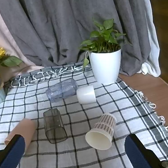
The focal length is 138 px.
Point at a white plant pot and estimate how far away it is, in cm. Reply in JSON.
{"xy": [105, 66], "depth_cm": 54.0}
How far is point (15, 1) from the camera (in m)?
0.446
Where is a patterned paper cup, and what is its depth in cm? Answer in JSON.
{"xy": [101, 132], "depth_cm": 33.0}
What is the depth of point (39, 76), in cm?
71.9
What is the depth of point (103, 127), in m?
0.346
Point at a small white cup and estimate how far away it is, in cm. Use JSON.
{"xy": [86, 95], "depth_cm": 48.7}
